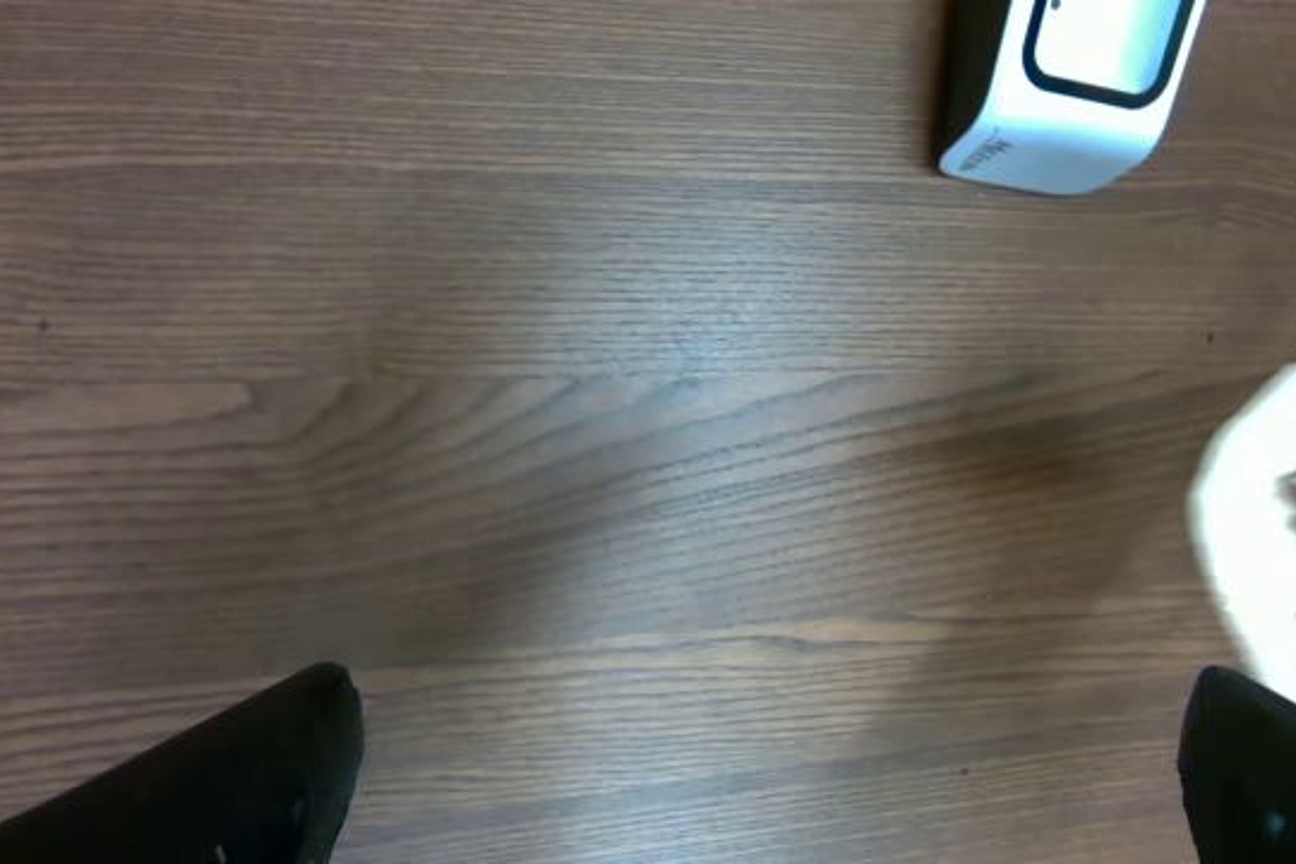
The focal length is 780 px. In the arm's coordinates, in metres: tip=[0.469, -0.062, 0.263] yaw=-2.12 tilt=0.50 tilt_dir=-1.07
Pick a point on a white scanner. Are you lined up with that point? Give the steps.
White scanner: pixel (1062, 63)
Where the gripper would land: (604, 490)
Gap right in the image ≈ 0.182 m
Gap up in the image ≈ 0.183 m
Image right, in the arm's axes = (cos(yaw), sin(yaw)) = (cos(-2.12), sin(-2.12)) = (-0.522, -0.853)
Image up, in the arm's axes = (-sin(yaw), cos(yaw)) = (0.853, -0.522)
Move = gap right × image right + gap up × image up = 0.182 × (-0.522, -0.853) + 0.183 × (0.853, -0.522) = (0.061, -0.251) m
Goal = tip + move = (0.469, -0.062) + (0.061, -0.251) = (0.530, -0.313) m
Length of the move = √(0.061² + (-0.251)²) = 0.258 m
Lined up (within 0.02 m)? 0.258 ≥ 0.02, so no
